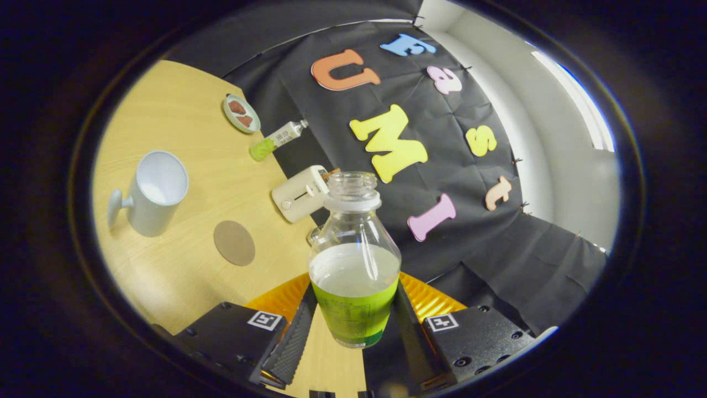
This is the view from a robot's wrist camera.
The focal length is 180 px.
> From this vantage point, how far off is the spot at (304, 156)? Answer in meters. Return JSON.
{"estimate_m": 0.708}
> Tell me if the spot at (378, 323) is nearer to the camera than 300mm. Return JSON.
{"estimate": true}
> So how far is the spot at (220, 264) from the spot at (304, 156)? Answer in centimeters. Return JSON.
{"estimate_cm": 60.0}
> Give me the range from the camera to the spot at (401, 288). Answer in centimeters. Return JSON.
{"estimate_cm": 10.7}
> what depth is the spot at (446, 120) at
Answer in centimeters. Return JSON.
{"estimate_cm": 69.6}
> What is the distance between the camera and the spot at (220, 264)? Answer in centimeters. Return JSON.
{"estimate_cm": 21.9}
